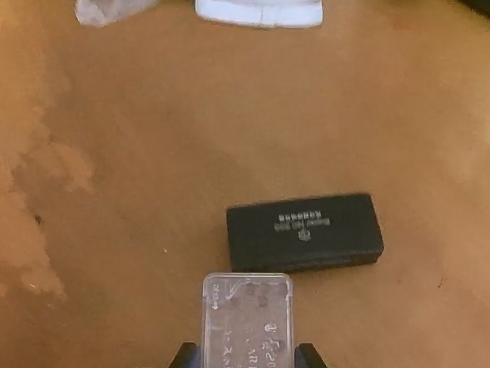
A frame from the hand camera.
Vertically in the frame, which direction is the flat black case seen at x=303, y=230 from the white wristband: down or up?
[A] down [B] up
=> [A] down
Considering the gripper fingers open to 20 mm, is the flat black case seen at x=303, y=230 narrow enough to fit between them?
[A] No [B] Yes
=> [A] No
